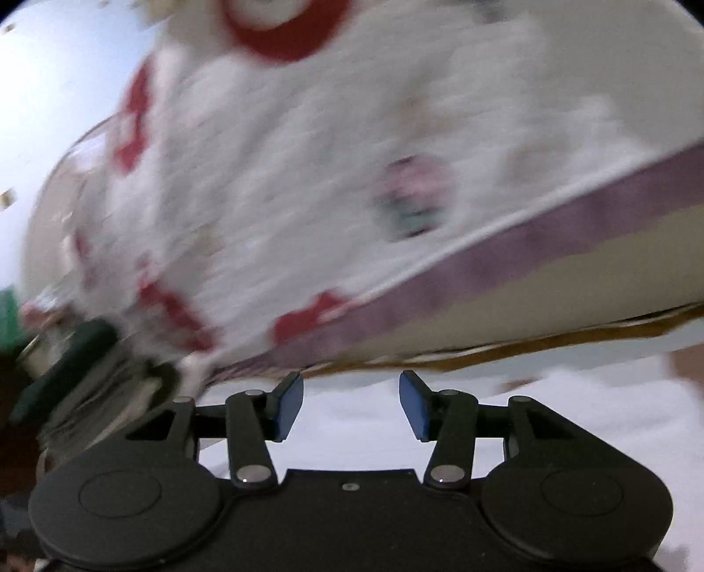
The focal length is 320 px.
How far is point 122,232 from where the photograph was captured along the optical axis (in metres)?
0.465

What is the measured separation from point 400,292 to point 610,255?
217 mm

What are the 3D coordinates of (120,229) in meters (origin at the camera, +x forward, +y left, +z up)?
(0.462, 0.405, 0.127)

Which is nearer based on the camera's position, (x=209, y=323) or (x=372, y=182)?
(x=372, y=182)

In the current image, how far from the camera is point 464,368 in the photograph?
33.0cm

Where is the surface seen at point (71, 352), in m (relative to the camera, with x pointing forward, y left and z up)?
(0.389, 0.462, -0.085)

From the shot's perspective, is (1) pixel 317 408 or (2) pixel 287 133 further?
(1) pixel 317 408

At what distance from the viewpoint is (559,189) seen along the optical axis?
201 mm

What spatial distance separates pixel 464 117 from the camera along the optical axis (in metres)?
0.211

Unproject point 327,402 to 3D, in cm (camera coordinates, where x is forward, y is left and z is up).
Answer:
(38.5, 2.6, -12.5)

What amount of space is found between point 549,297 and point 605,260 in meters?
0.068

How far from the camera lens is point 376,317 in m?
0.375

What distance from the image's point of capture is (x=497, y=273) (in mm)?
272

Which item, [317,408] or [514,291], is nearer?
[514,291]

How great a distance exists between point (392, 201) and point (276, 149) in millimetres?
128

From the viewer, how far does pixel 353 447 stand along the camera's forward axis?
0.308 m

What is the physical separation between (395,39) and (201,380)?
0.658m

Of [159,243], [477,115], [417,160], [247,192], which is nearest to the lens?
[477,115]

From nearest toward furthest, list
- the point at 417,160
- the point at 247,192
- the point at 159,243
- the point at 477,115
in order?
the point at 477,115
the point at 417,160
the point at 247,192
the point at 159,243

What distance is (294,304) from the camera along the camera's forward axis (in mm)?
422

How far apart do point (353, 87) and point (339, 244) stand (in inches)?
6.34

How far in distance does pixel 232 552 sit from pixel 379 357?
387 mm

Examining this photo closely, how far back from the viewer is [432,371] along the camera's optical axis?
0.353m
